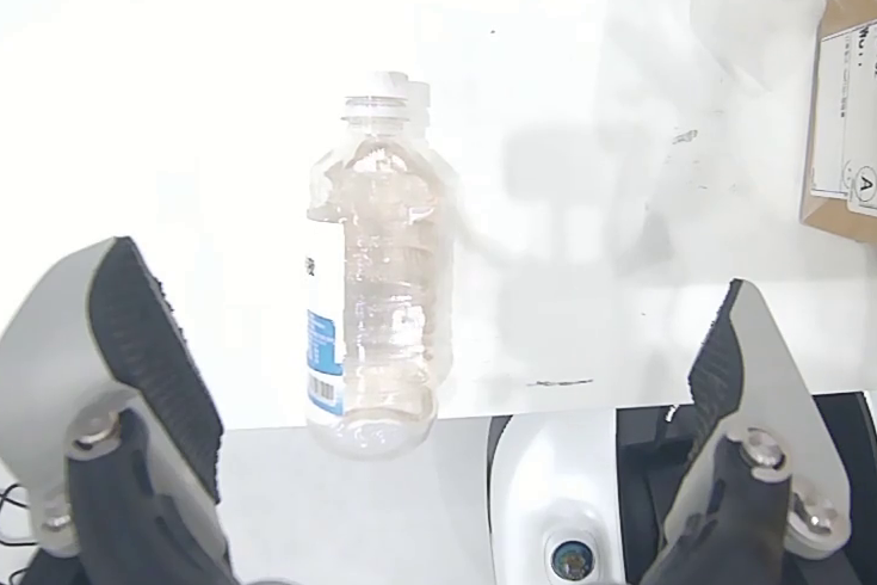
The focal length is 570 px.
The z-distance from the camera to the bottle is 29.7 cm.
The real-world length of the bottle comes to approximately 18.9 cm.
